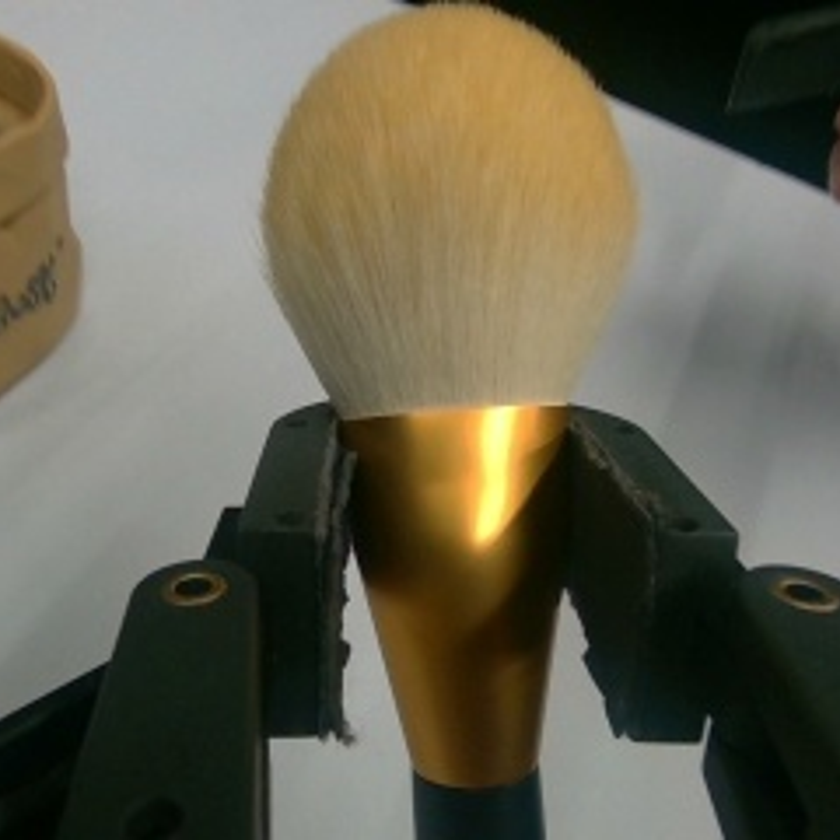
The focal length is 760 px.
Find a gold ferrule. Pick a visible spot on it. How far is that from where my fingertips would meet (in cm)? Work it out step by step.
Where the fingertips would meet: pixel (449, 470), depth ≈ 11.4 cm
Gold ferrule: pixel (460, 498), depth ≈ 8.1 cm
Ahead = object depth − fingertip depth = 8.1 − 11.4 = -3.3 cm
Right of the fingertips ≈ -0.2 cm
Down from the fingertips ≈ 0.1 cm
Total distance = √(ahead² + right² + down²) = √((-3.3)² + (-0.2)² + 0.1²) = 3.3 cm
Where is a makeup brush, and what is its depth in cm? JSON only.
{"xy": [449, 215], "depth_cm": 7.5}
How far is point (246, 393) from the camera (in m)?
0.244
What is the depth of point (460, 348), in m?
0.078
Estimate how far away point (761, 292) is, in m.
0.338
